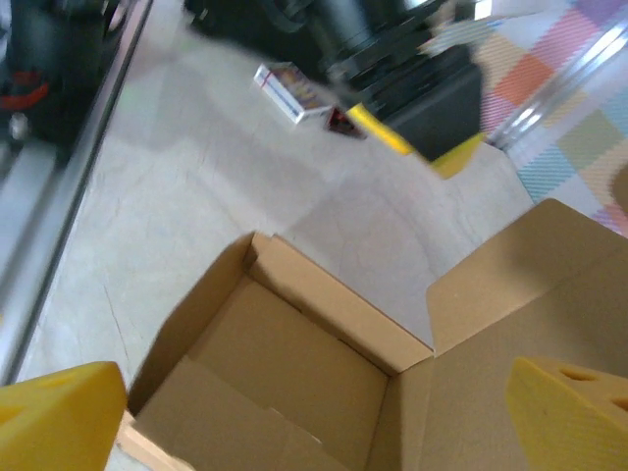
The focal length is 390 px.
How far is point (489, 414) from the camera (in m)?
0.207
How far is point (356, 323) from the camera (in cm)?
30.1
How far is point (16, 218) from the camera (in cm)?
25.0
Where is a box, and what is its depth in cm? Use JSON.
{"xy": [282, 80], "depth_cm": 48.9}
